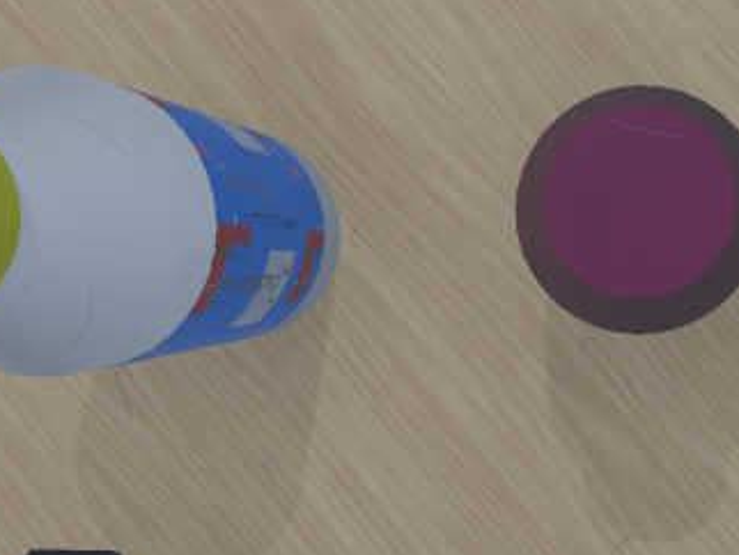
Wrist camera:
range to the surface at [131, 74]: 30 centimetres
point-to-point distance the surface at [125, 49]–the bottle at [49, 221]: 14 centimetres
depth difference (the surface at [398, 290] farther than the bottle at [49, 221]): 11 centimetres
